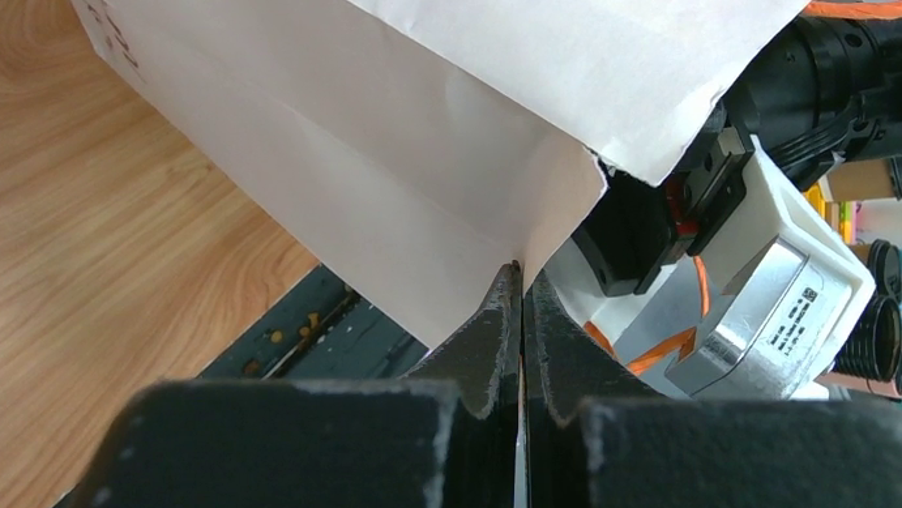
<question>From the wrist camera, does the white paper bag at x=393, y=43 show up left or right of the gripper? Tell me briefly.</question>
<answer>Left, judging by the image.</answer>
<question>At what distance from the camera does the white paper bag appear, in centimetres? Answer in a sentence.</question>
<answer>That's 12.2 centimeters.</answer>
